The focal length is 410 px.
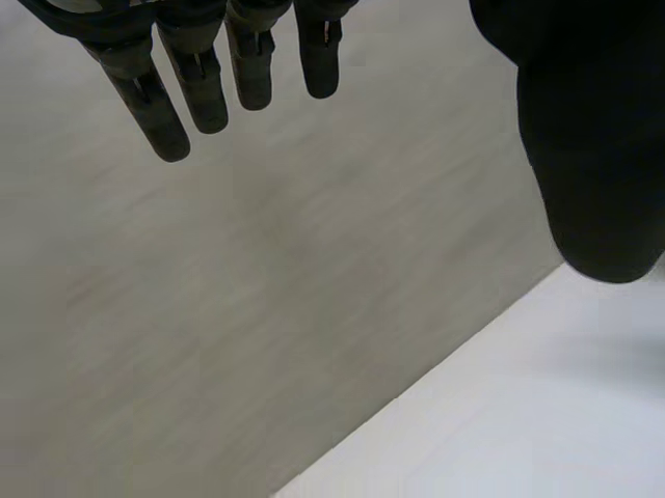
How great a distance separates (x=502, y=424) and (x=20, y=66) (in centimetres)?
79.0

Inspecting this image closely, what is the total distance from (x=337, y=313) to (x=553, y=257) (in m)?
0.507

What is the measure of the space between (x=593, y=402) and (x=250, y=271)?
1.586ft

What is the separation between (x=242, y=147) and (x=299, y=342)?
32.6 centimetres

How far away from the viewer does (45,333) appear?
1.760 ft

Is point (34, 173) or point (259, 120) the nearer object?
point (34, 173)

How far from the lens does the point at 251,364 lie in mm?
628

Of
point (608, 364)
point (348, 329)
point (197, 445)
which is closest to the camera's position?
point (608, 364)

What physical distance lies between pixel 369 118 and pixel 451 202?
8.80 inches

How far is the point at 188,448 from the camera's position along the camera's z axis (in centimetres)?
58.7

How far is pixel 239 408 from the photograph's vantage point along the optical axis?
0.617 metres

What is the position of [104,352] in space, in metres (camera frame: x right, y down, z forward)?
(-0.316, 0.138, 0.559)

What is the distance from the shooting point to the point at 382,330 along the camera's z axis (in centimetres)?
71.2

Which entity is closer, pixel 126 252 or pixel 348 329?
pixel 126 252

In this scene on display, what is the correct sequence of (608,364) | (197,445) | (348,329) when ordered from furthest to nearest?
(348,329), (197,445), (608,364)

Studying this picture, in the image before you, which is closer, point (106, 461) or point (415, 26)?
point (106, 461)

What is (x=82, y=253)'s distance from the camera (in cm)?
55.9

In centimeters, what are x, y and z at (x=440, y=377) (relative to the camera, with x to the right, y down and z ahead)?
(18.1, 21.3, 69.4)

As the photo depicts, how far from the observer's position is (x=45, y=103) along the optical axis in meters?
0.556

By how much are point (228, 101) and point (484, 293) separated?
0.583 m

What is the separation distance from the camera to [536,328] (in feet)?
2.225

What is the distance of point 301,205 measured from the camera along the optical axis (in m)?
0.677

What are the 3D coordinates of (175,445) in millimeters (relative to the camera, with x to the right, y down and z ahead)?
(-227, 278, 581)
